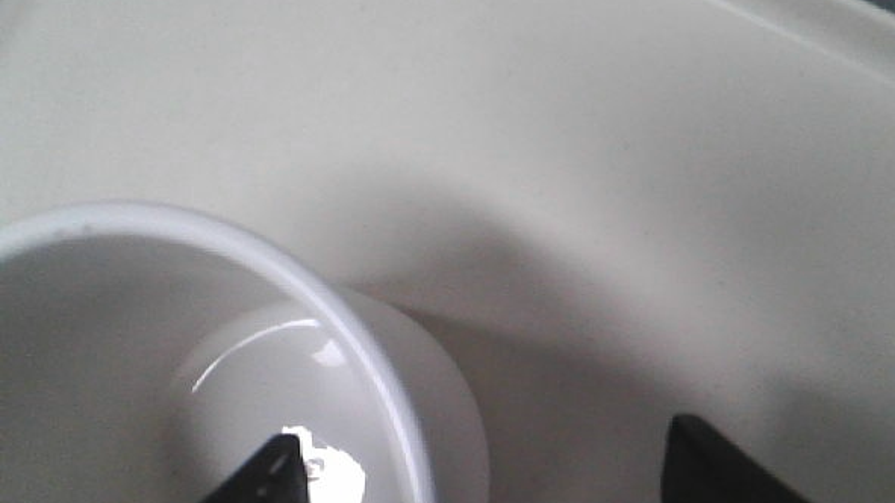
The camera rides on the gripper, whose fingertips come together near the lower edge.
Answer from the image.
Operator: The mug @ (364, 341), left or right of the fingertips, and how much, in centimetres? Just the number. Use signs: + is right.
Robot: -1.9
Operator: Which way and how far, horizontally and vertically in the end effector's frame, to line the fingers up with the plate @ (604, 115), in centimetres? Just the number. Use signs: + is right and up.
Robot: (2.7, 4.4)
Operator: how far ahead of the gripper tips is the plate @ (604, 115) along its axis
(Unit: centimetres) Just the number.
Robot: 8.7
